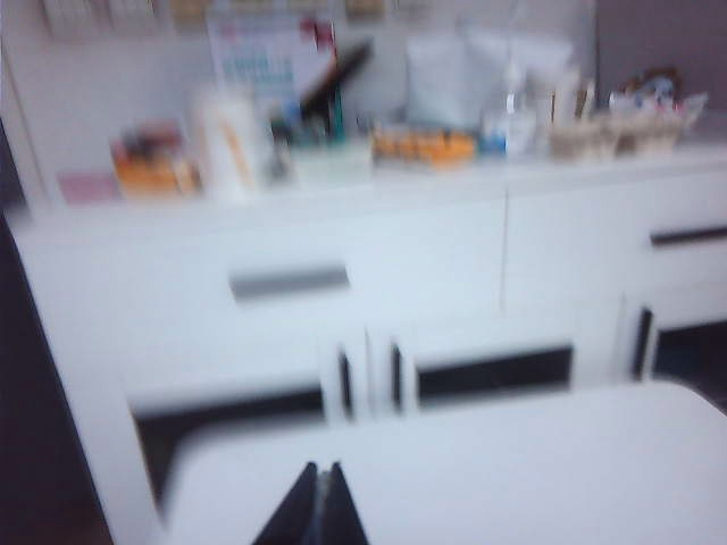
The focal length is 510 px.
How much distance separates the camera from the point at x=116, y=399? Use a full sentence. The camera's distance to the point at x=116, y=399 comes out to 69.5 centimeters.
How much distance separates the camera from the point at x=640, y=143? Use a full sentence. The camera's distance to the point at x=640, y=143 comes out to 73.7 centimeters.
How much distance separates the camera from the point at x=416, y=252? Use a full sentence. The camera's distance to the point at x=416, y=252 comes out to 69.6 centimeters.
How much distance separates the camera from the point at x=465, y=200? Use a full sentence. The camera's distance to the point at x=465, y=200 comes out to 68.0 centimeters.
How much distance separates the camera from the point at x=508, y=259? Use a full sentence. The camera's distance to the point at x=508, y=259 comes out to 72.7 centimeters.
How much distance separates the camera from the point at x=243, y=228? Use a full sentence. The camera's distance to the point at x=243, y=228 comes out to 63.8 centimeters.
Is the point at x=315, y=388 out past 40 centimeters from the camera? Yes.
